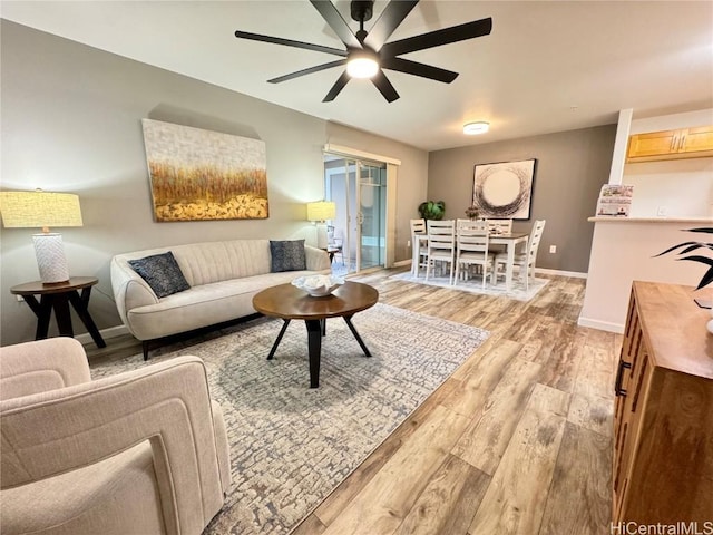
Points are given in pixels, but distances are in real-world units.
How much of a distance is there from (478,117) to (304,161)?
101 inches

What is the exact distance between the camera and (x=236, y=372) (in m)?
2.07

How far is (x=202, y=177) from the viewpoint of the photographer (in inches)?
122

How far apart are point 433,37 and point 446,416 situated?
7.28 feet

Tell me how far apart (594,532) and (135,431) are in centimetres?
153

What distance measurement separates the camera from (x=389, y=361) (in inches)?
87.5

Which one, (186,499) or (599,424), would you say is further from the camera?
(599,424)

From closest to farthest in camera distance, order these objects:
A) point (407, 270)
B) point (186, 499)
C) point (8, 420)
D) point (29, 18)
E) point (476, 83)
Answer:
point (8, 420), point (186, 499), point (29, 18), point (476, 83), point (407, 270)

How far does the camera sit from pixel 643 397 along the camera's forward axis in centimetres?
80

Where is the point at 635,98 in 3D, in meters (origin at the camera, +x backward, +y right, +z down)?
(-3.39, 3.28, -1.98)

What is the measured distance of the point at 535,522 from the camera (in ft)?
3.52

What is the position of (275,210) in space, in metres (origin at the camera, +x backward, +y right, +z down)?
(-3.87, -1.08, -0.77)

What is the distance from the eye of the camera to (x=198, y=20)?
2080 mm

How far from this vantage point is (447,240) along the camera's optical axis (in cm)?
435

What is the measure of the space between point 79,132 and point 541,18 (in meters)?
3.66

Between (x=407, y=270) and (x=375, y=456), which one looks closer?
(x=375, y=456)

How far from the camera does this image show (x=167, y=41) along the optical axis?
7.66ft

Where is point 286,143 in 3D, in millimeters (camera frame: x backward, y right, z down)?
(-3863, -930, -1660)

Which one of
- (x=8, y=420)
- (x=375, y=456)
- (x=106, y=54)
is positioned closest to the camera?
(x=8, y=420)

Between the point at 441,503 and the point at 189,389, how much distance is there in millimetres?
1055

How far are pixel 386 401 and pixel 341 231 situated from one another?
4.22 metres

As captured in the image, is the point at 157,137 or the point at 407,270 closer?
the point at 157,137

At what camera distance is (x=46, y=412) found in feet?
1.93
